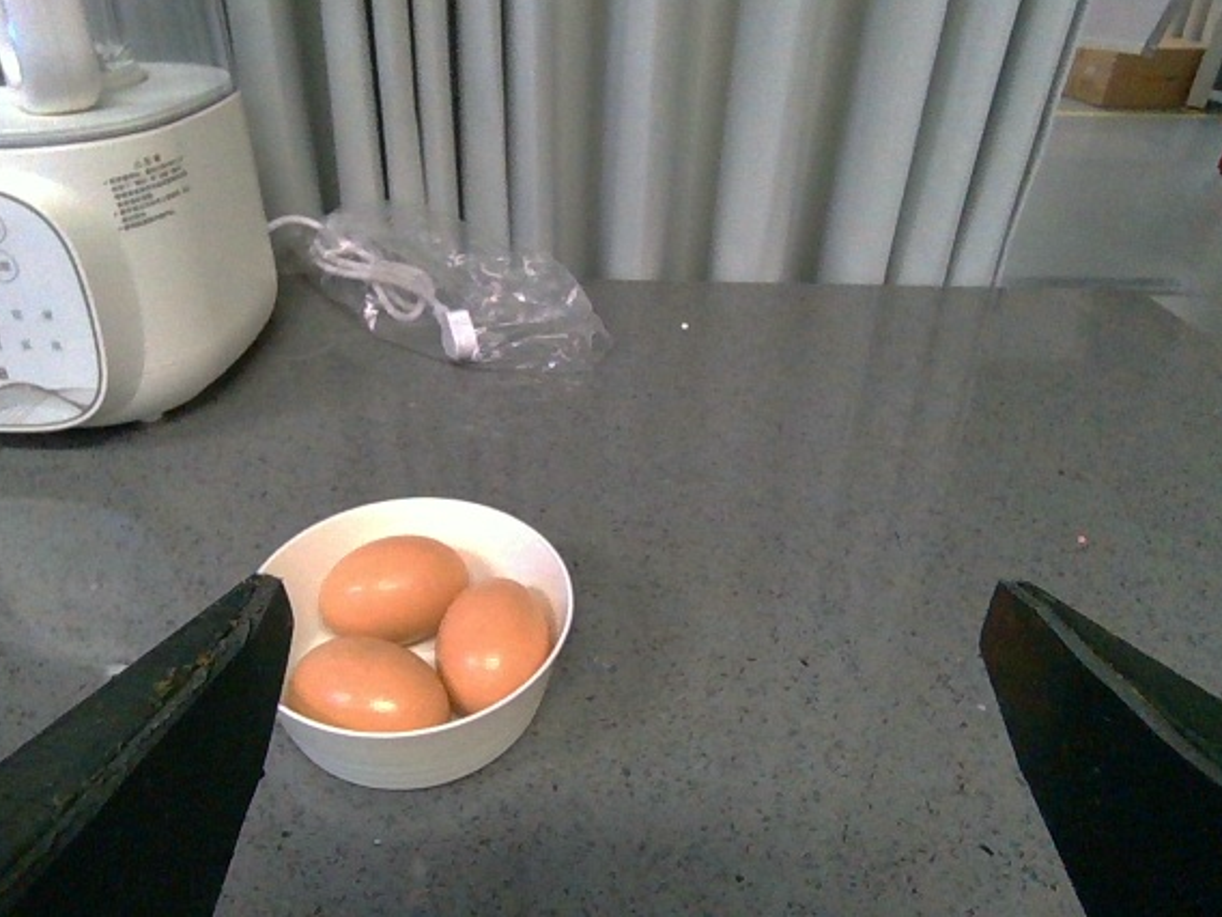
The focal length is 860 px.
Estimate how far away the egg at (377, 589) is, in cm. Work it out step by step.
Actual span ≈ 5.3 cm
Edge pixels: (321, 589), (459, 589)
Apparent span = 459 − 321 = 138 px
Depth = focal length × actual span / apparent span = 860 × 5.3 / 138 = 33.0 cm
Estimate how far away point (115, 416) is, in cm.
45.9
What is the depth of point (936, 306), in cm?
64.9
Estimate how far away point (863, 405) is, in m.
0.523
